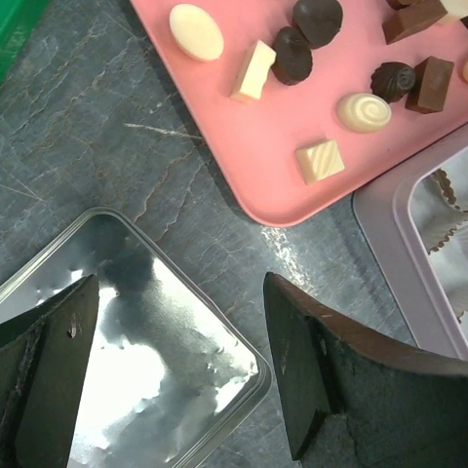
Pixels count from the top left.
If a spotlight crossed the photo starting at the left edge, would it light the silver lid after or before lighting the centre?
before

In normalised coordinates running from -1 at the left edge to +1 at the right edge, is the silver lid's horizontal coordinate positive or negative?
negative

